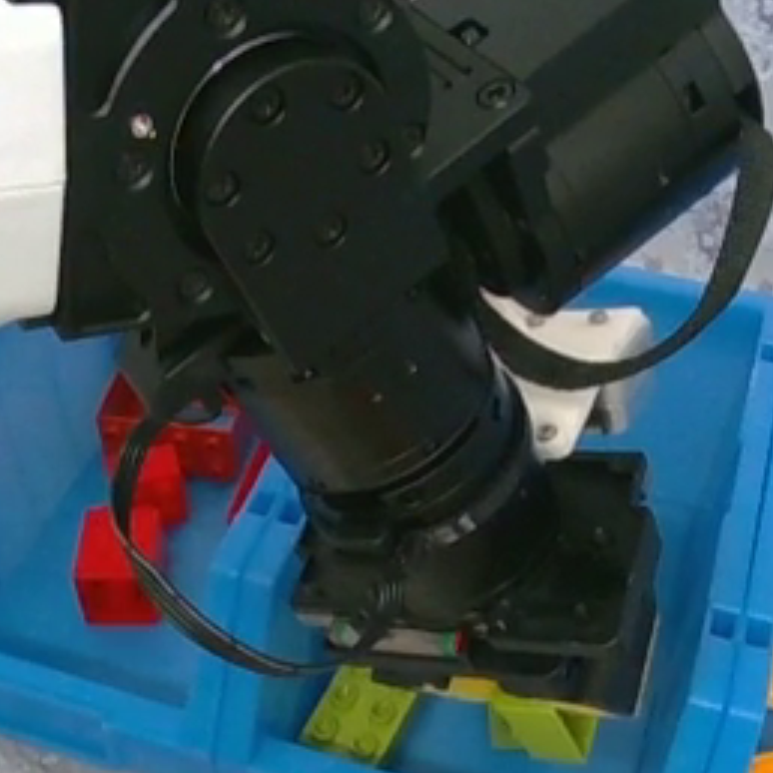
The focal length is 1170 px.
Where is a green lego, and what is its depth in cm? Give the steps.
Pixel: (358, 723)
Opposite edges: (322, 699), (397, 737)
Size in the image = sqrt((397 - 322)**2 + (737 - 699)**2) = 84 px
Actual size ~ 3.2 cm
Depth = focal length * actual size / size in the image = 1170 * 3.2 / 84 = 44.6 cm
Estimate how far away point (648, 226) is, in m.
0.249
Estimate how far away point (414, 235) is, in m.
0.202
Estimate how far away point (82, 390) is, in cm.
53.2
